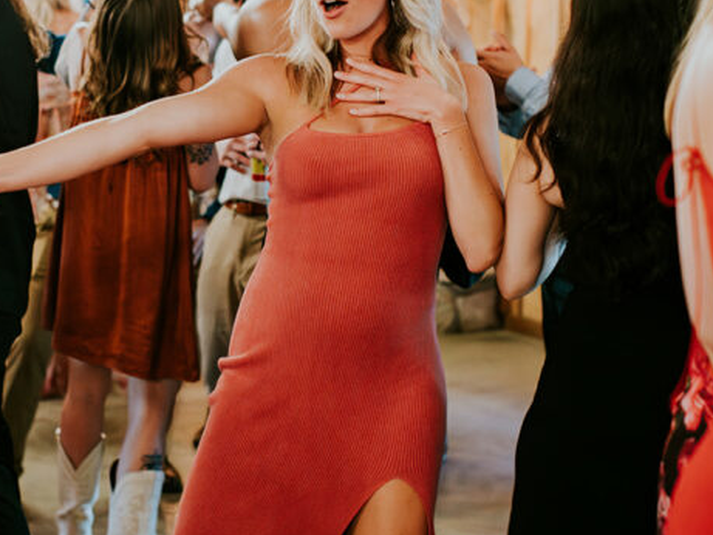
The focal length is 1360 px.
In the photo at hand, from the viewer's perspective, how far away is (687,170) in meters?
1.44

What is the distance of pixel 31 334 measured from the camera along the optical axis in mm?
3979

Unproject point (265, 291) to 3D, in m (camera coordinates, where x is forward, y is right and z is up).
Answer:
(2.26, -0.15, -0.04)

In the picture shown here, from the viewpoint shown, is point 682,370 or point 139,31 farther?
point 139,31

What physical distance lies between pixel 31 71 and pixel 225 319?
3.76 feet

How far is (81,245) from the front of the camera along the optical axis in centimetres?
357

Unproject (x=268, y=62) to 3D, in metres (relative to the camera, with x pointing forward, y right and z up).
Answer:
(2.32, -0.15, 0.35)

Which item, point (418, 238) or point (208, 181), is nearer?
point (418, 238)

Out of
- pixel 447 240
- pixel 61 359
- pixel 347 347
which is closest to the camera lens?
pixel 347 347

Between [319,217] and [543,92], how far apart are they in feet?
4.34

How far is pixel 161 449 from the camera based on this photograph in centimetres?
351

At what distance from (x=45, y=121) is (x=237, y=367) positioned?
9.09 feet

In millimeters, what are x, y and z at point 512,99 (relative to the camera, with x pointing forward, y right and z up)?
(3456, 389, 422)

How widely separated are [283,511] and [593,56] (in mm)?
895

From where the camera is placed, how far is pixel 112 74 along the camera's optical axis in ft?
11.5

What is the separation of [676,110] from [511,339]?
554 cm

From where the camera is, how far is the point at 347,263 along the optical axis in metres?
2.21

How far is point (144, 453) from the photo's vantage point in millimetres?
3455

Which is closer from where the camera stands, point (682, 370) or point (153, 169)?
point (682, 370)

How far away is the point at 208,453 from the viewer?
89.0 inches

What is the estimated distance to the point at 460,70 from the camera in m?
2.45

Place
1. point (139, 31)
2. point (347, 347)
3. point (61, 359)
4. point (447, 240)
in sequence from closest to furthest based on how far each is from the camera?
point (347, 347) < point (447, 240) < point (139, 31) < point (61, 359)

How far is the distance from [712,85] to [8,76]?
1.86 m
